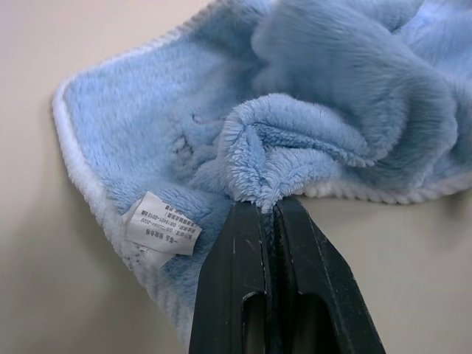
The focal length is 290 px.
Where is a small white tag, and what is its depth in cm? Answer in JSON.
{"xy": [162, 230], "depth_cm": 9.4}
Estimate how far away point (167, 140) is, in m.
0.125
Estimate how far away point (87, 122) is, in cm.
13.4
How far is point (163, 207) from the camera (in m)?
0.097
